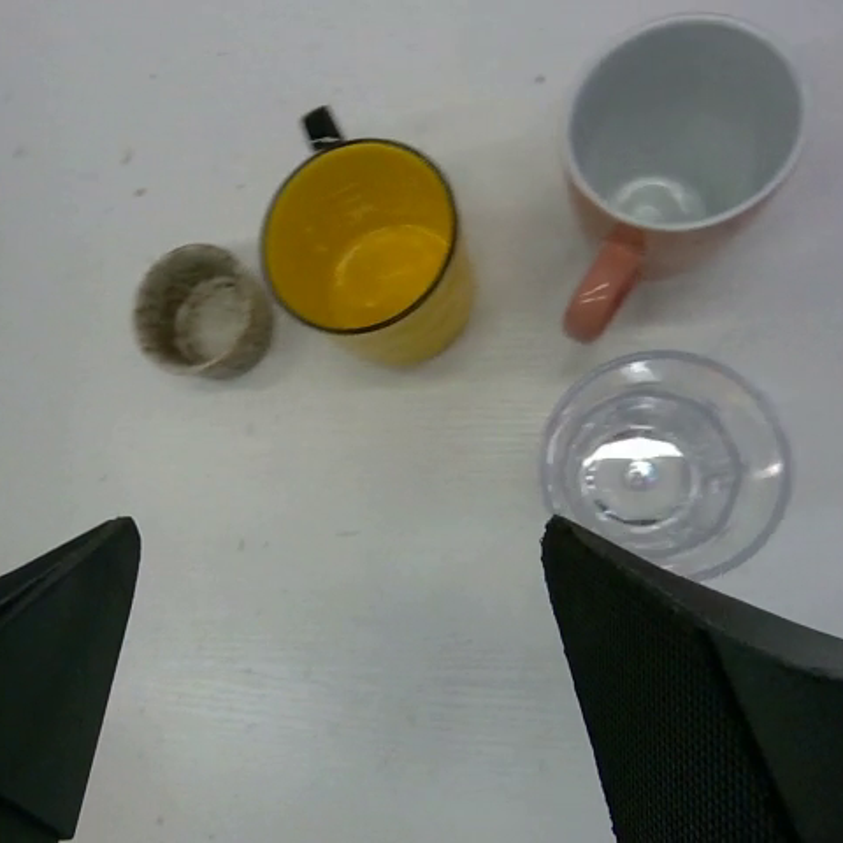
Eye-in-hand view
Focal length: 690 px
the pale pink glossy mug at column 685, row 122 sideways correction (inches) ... right 5.6
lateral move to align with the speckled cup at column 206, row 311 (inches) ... left 3.1
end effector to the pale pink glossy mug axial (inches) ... 7.6
